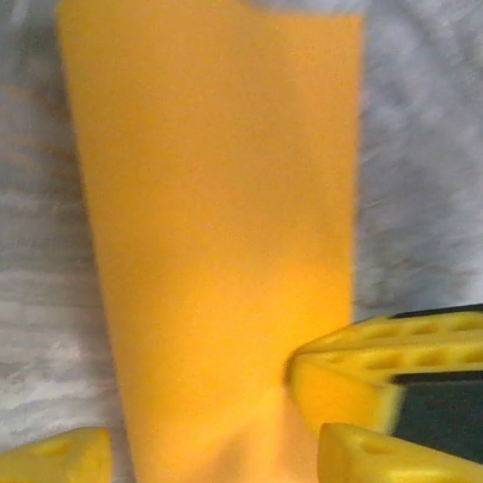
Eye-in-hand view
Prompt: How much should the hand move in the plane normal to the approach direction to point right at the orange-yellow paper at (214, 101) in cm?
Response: 0.0 centimetres right / 6.1 centimetres up

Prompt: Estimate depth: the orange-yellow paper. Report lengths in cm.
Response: Roughly 10.9 centimetres

